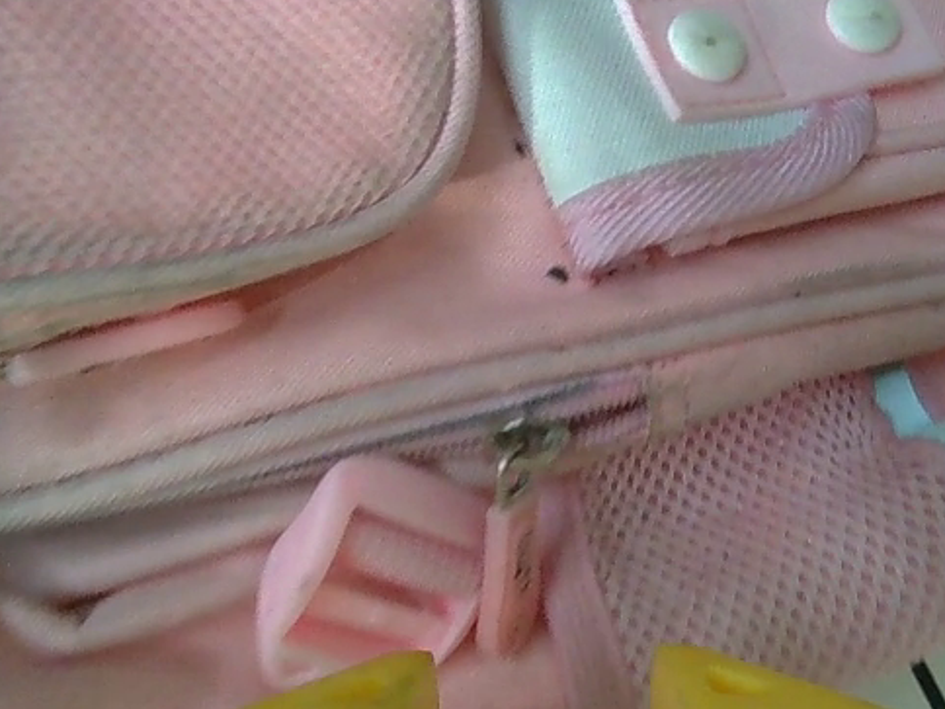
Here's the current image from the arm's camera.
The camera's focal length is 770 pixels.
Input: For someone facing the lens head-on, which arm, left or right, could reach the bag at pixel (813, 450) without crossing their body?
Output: left
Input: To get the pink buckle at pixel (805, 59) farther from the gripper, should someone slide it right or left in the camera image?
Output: right
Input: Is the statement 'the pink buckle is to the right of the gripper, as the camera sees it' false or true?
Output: true
